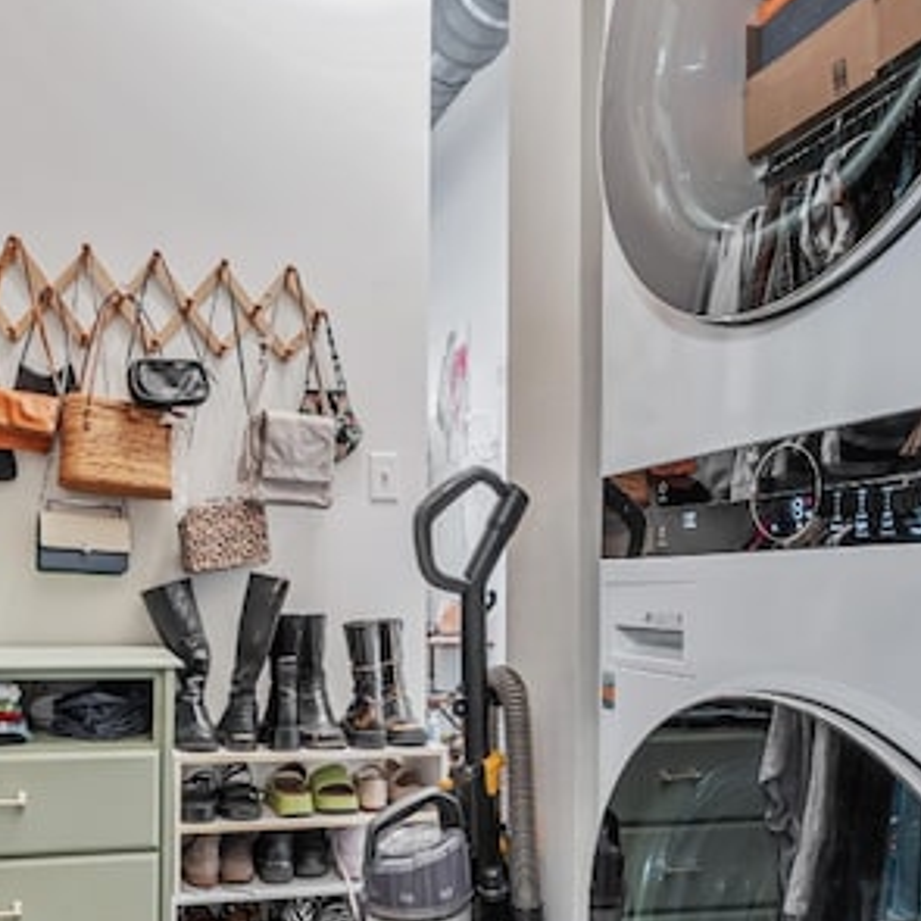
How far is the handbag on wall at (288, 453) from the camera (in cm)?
257.2
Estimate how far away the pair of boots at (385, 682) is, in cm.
246.7
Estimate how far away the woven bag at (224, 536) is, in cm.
253.1
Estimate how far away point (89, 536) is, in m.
2.469
